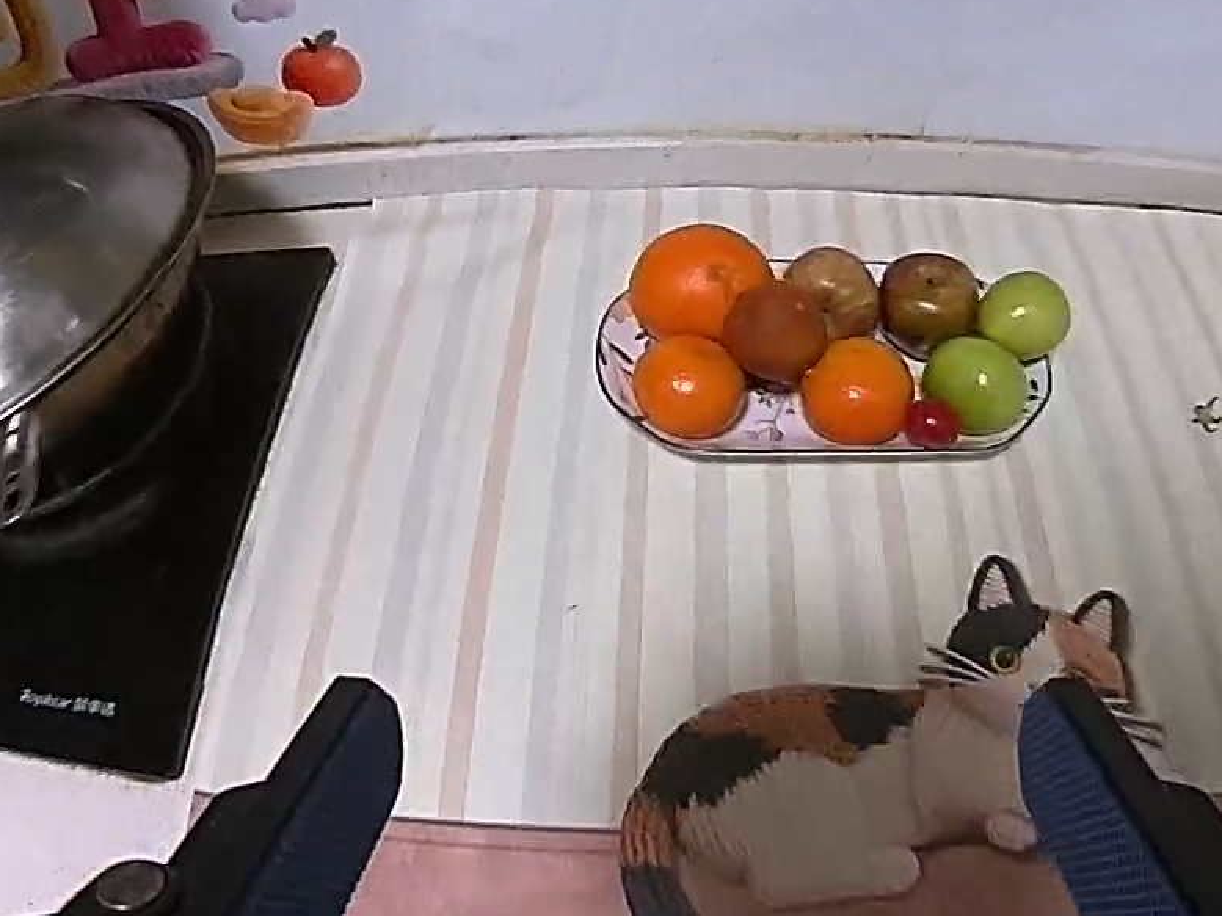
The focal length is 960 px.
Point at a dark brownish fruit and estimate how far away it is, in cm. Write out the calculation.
Pixel: (772, 328)
Edge pixels: (738, 298), (812, 366)
Apparent size = √((812 − 738)² + (366 − 298)²) = 100 px
Physical size ≈ 5.4 cm
Depth = focal length × physical size ÷ apparent size = 960 × 5.4 ÷ 100 = 51.8 cm
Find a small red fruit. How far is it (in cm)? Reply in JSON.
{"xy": [319, 66], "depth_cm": 61.9}
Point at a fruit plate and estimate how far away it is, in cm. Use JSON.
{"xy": [772, 427], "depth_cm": 55.3}
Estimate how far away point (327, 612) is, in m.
0.48
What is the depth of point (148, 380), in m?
0.47
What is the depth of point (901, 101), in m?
0.66
